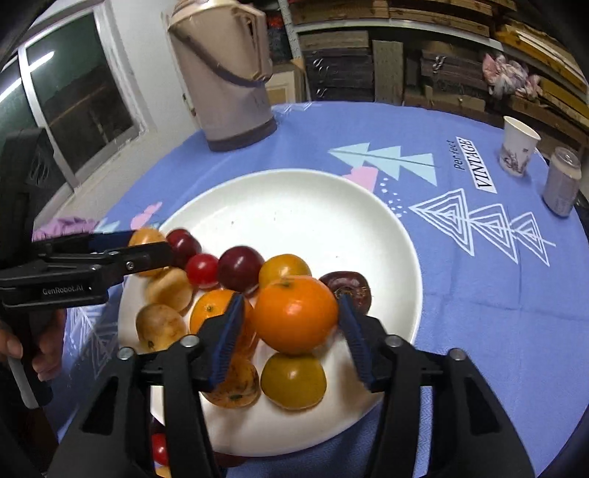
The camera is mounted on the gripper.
Is the yellow-orange fruit near (x=283, y=268) less than 100 millimetres from the camera?
Answer:
no
The big white plate near (x=367, y=220) is how far from the camera? Tell me briefly.
Answer:
185 millimetres.
Can you tell if the bright orange near (x=295, y=314) is more than 70 millimetres away from the camera?
Answer:
yes
How much more remote from the camera is the small red tomato near (x=202, y=269) than the yellow fruit near (x=293, y=380)? Tell me briefly.
Answer:
by 74 millimetres
Along the viewing direction, how far away is the spot at pixel (x=450, y=142)? Answer in a sentence.
Answer:
The spot at pixel (x=450, y=142) sits about 294 millimetres away.
For the spot at pixel (x=342, y=166) and the spot at pixel (x=137, y=96), whose distance to the camera is larger? Tell me briefly.
Answer:
The spot at pixel (x=137, y=96), I'd say.
What distance separates the dark plum near (x=239, y=268) from the camera? Answer in a sentence.
Answer:
The camera is 160 millimetres from the dark plum near (x=239, y=268).
